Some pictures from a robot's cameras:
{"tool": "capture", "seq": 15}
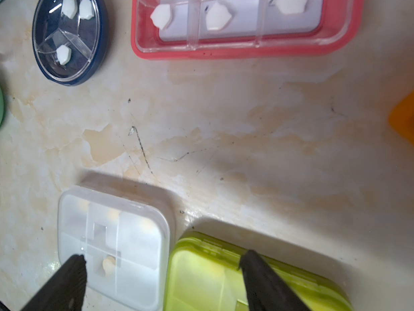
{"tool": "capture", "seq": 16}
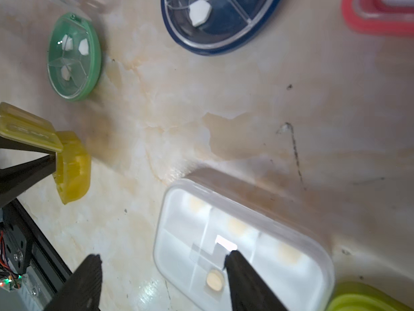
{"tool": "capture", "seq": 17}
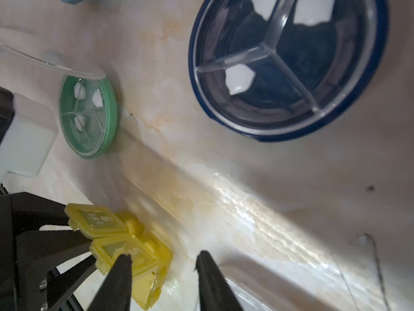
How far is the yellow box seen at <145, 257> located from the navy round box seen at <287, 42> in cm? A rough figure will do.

14 centimeters

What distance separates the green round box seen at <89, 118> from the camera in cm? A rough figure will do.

18 centimeters

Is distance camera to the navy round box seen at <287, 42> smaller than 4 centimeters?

no

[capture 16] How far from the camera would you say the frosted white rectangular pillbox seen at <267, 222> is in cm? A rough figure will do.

13 centimeters

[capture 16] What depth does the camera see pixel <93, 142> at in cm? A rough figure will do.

20 centimeters

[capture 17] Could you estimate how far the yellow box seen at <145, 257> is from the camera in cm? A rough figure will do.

15 centimeters

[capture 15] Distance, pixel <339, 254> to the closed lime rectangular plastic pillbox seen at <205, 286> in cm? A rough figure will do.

8 centimeters

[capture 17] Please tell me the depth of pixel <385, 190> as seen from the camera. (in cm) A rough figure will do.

11 centimeters

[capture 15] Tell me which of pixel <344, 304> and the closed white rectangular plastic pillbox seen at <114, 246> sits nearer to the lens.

pixel <344, 304>

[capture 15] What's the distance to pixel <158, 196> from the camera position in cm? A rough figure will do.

17 centimeters

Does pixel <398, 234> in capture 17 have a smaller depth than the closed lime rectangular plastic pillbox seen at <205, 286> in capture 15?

yes

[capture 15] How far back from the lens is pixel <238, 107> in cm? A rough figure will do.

14 centimeters

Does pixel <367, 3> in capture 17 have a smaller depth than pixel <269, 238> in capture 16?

yes

